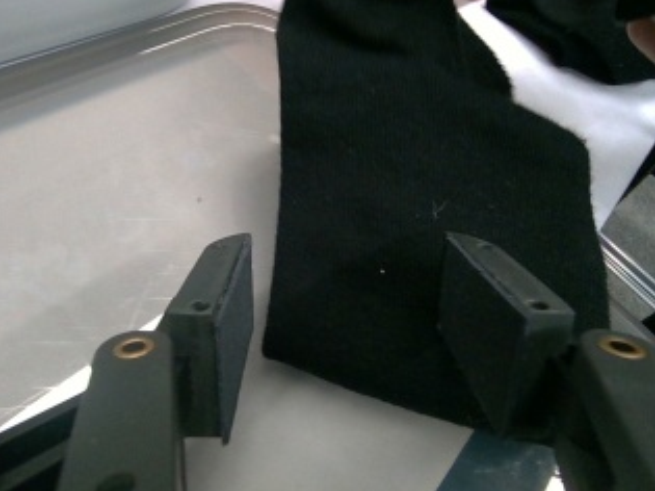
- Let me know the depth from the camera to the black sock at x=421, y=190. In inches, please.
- roughly 4.9 inches
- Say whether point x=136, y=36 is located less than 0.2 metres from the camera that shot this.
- yes
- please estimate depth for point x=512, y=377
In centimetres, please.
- roughly 7.3 centimetres
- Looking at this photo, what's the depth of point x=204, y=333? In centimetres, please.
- roughly 6.7 centimetres
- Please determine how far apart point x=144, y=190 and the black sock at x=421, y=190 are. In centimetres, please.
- roughly 8.1 centimetres
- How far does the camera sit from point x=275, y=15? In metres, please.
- roughly 0.193 metres
